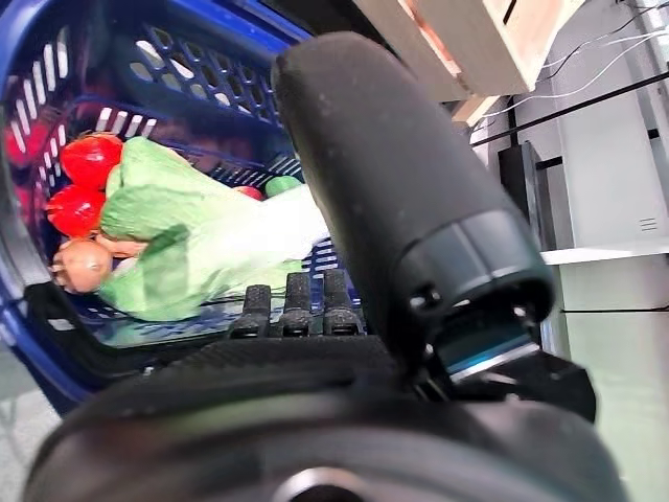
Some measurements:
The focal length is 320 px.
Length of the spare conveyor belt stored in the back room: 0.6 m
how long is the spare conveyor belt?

0.6 m

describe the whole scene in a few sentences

A black gripper fills the foreground, with a blue perforated plastic basket behind it. Inside the basket are a large pale green leafy vegetable, some shiny red round items and a brownish round one. A light wooden crate, some thin cables and white panels are visible toward the right.

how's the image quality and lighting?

It's brightly lit, with the pale part of the leafy vegetable blown out.

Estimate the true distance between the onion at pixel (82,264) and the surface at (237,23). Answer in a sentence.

The distance is about 0.285 m.

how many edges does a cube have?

12 edges

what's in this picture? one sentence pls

A black robotic gripper is held over a blue plastic basket containing a leafy green vegetable, shiny red produce and a brownish round item.

